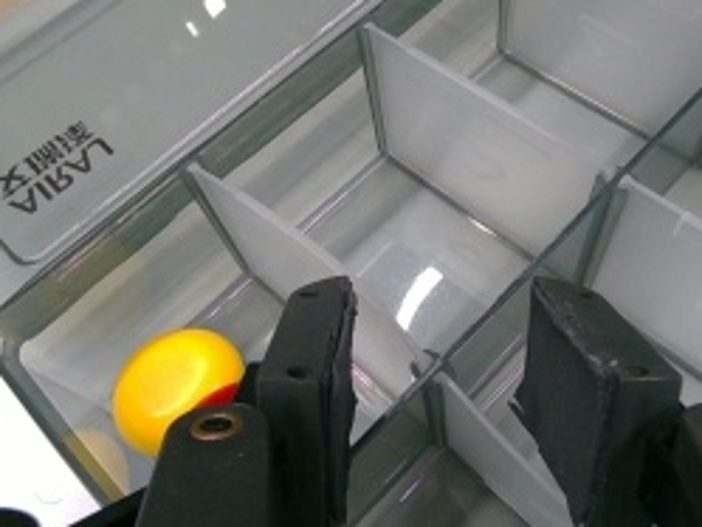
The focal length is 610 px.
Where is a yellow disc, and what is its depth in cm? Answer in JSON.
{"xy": [181, 373], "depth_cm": 12.6}
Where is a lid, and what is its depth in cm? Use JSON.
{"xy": [4, 108], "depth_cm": 18.9}
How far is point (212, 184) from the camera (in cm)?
11.6
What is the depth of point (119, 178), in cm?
17.3
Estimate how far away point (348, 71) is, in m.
0.134
